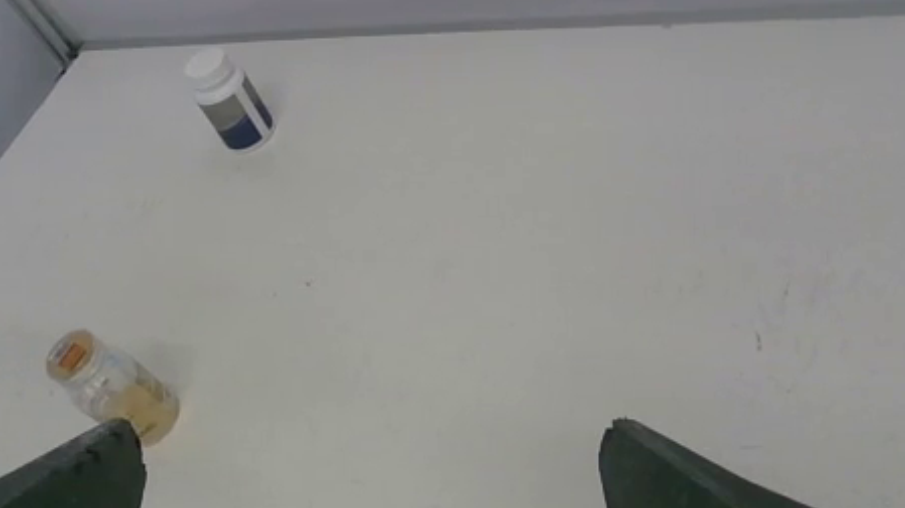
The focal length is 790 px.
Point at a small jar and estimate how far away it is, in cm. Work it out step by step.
Position in the image: (105, 384)
Edge pixels: (52, 352), (174, 423)
Size in the image = √((174 − 52)² + (423 − 352)²) = 141 px
Real size ≈ 10.0 cm
Depth = focal length × real size ÷ size in the image = 790 × 10.0 ÷ 141 = 56.0 cm
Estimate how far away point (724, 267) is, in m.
0.489
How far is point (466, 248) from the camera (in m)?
0.571
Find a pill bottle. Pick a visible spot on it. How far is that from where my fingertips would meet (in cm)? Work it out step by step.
Where the fingertips would meet: at (372, 433), depth ≈ 14.9 cm
Pill bottle: at (226, 93), depth ≈ 68.9 cm
Forward = object depth − fingertip depth = 68.9 − 14.9 = 54.0 cm
Right of the fingertips ≈ -13.4 cm
Down from the fingertips ≈ -23.5 cm
Distance = √(forward² + right² + down²) = √(54.0² + (-13.4)² + (-23.5)²) = 60.4 cm
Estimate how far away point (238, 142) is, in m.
0.726
